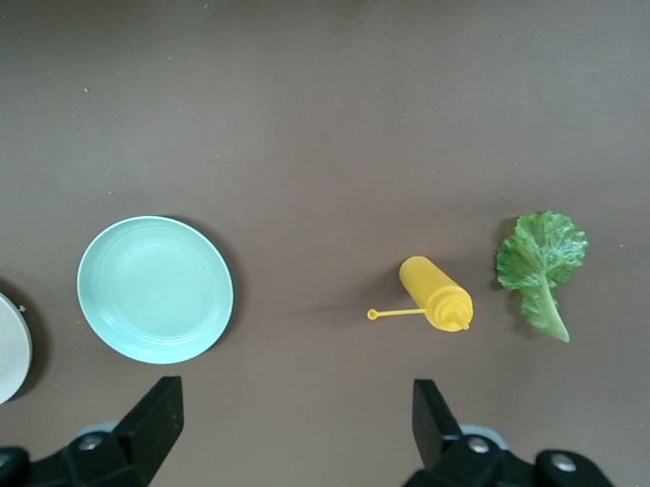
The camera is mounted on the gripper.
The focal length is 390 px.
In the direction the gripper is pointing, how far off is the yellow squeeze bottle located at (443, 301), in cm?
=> 21.8 cm from the fingertips.
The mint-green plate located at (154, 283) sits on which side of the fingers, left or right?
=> Left, no doubt.
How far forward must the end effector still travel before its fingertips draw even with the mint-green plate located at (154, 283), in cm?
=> The mint-green plate located at (154, 283) is 35.7 cm ahead.
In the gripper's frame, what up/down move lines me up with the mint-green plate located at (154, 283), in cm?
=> The up/down move of the end effector in its own frame that lines it up with the mint-green plate located at (154, 283) is 3.3 cm down.
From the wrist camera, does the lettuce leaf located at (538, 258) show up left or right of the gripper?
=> Should be right.
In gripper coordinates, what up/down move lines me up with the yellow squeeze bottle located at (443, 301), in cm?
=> For the arm to point straight at the yellow squeeze bottle located at (443, 301), its up/down shift in the tool frame is 2.1 cm down.
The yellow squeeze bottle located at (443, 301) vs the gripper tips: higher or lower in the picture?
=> The yellow squeeze bottle located at (443, 301) is higher in the picture.
